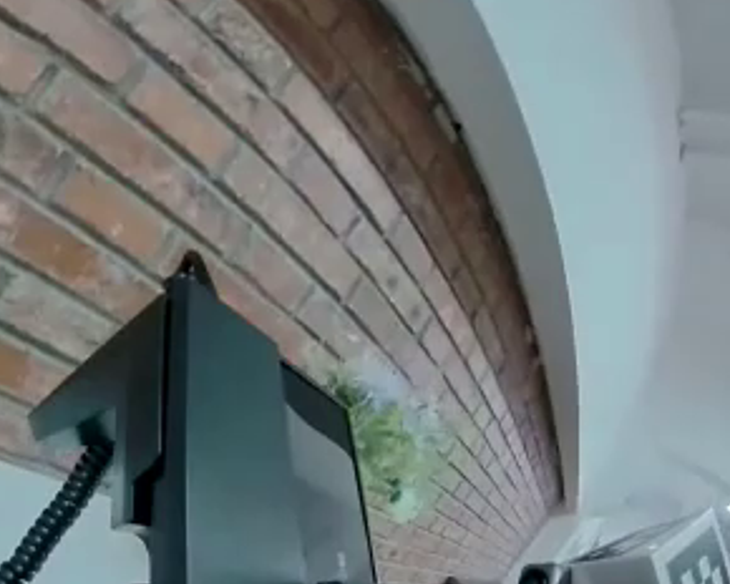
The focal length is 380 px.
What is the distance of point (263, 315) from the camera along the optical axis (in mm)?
449

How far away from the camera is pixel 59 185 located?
0.890 ft

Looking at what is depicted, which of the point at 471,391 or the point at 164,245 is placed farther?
the point at 471,391

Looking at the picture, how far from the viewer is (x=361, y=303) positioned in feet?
1.866

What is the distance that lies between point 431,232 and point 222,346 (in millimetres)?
574

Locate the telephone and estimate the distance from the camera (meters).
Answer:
[227,492], 0.085 meters

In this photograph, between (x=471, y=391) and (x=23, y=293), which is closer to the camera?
(x=23, y=293)

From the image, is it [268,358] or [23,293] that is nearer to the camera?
[268,358]

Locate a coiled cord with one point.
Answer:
(23,557)

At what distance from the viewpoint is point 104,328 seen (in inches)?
12.33

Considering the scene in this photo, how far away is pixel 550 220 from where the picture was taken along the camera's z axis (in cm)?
64.5

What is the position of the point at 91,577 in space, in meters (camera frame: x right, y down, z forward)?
(-0.213, 0.231, 0.197)

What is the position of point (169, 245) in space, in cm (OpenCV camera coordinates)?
(-18.9, -5.5, 35.6)

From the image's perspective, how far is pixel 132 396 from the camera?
0.297 ft

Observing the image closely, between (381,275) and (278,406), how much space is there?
1.570 ft

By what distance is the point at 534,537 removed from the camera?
2.183 metres

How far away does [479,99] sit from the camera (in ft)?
1.751

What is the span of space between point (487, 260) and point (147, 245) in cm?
63.4

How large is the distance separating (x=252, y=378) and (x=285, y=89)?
409mm
